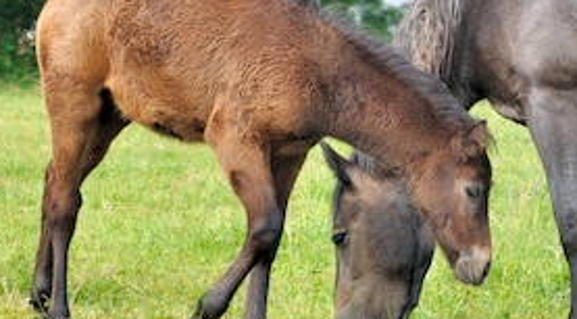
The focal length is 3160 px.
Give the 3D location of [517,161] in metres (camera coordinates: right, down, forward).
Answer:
(2.18, 0.02, 30.18)

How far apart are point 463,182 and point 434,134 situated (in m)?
0.37

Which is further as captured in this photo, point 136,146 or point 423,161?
point 136,146

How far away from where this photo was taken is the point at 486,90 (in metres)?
15.8

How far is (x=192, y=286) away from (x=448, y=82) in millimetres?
3294

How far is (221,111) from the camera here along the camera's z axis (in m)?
14.7

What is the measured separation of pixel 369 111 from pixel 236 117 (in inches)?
26.0

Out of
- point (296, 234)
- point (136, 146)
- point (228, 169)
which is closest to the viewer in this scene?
point (228, 169)

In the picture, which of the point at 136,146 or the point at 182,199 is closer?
the point at 182,199

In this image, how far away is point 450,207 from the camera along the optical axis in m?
14.5

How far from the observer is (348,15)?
623 inches

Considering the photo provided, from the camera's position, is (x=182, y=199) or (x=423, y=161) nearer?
(x=423, y=161)

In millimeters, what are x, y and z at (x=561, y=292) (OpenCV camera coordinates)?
(1621, 793, 18850)

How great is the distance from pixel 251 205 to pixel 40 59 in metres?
1.69

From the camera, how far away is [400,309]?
50.6 ft

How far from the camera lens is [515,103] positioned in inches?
609

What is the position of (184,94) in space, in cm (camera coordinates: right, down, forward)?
(-49, -31, 1499)

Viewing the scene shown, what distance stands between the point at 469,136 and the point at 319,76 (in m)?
0.86

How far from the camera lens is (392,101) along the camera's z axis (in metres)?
14.8

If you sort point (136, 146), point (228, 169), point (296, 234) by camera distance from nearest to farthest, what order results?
point (228, 169)
point (296, 234)
point (136, 146)

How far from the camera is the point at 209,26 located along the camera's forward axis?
595 inches

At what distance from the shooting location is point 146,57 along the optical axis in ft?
49.5

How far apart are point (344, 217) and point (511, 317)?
1995 millimetres
